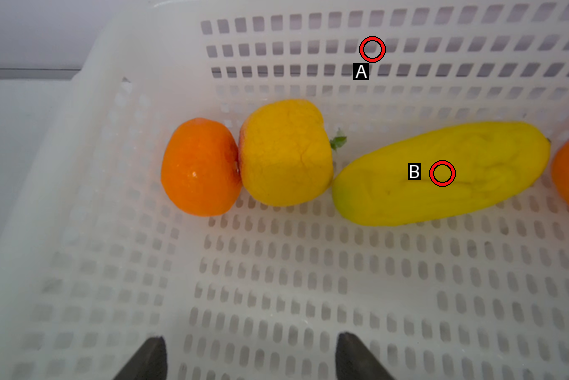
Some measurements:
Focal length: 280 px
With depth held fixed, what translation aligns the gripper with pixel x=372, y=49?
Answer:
Right 7.4 centimeters, up 8.1 centimeters
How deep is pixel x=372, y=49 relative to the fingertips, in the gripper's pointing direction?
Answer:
Approx. 11.6 centimeters
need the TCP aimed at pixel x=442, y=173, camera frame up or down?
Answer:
Up
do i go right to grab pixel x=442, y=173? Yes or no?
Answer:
Yes
